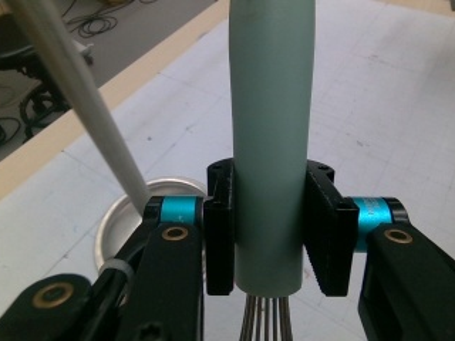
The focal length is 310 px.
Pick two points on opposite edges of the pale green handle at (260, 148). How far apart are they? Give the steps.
Physical size ≈ 2.2 cm
Edges: (235, 148), (306, 148)
Size in pixels = 306 - 235 = 71 px
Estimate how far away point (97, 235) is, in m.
0.334
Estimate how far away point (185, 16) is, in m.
1.875
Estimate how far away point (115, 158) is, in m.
0.222
